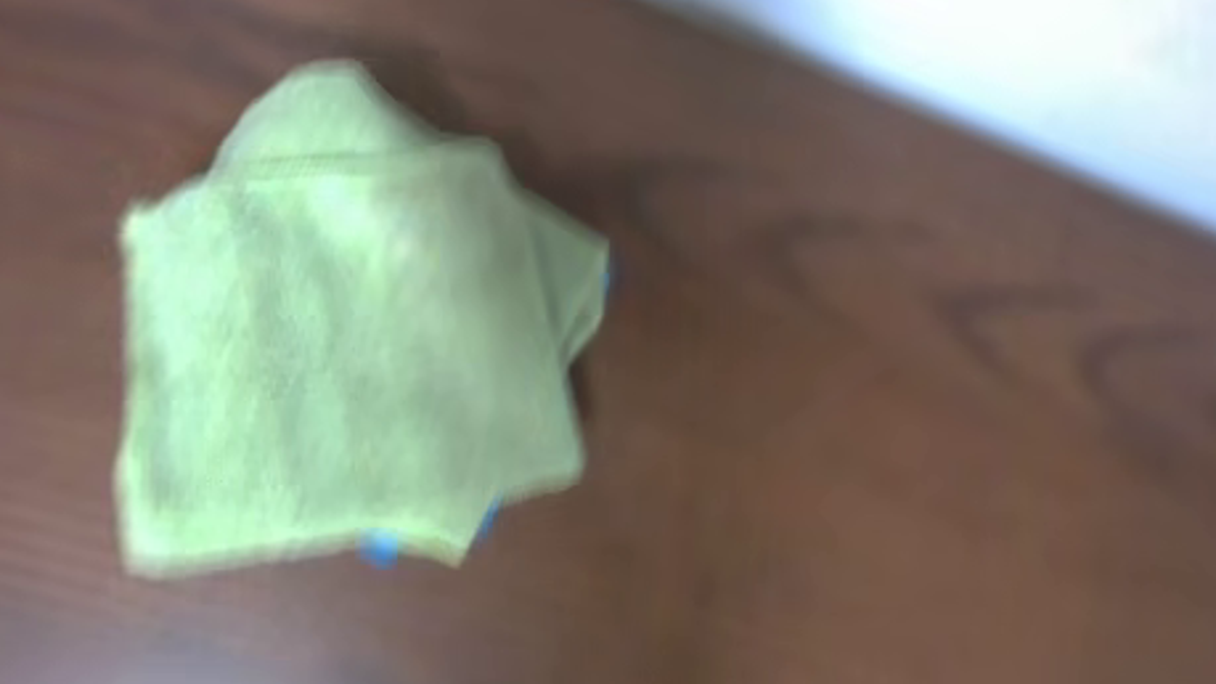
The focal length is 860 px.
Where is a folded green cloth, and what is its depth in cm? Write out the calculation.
Location: (351, 322)
Opposite edges: (357, 546), (368, 74)
Span in pixels = sqrt((368 - 357)^2 + (546 - 74)^2) = 472 px
Physical span: about 17.4 cm
Depth = focal length * physical span / span in pixels = 860 * 17.4 / 472 = 31.7 cm
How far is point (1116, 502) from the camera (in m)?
0.486
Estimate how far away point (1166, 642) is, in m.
0.488
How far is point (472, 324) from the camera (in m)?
0.324
